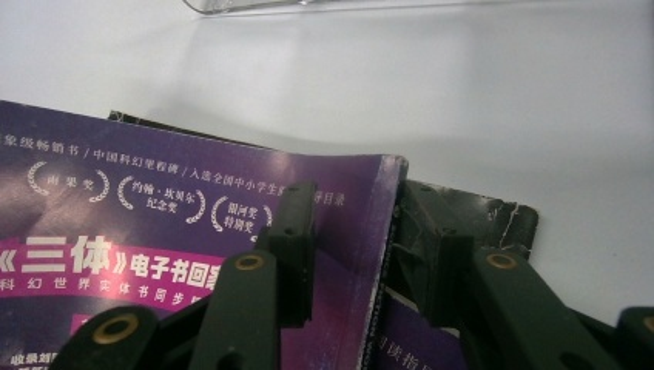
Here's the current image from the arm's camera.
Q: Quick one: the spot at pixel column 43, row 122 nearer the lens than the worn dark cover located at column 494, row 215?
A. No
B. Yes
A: A. No
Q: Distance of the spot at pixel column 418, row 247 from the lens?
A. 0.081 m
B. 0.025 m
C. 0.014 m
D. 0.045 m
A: A. 0.081 m
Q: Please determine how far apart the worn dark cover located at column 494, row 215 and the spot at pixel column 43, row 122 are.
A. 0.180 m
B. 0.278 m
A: A. 0.180 m
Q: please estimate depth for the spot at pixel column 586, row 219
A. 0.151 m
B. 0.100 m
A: B. 0.100 m
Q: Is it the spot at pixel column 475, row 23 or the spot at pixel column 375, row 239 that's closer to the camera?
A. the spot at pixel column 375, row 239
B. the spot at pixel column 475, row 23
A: A. the spot at pixel column 375, row 239
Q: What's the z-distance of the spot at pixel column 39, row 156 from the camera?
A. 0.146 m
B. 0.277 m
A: A. 0.146 m
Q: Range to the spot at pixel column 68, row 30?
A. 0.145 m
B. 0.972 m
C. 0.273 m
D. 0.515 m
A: C. 0.273 m
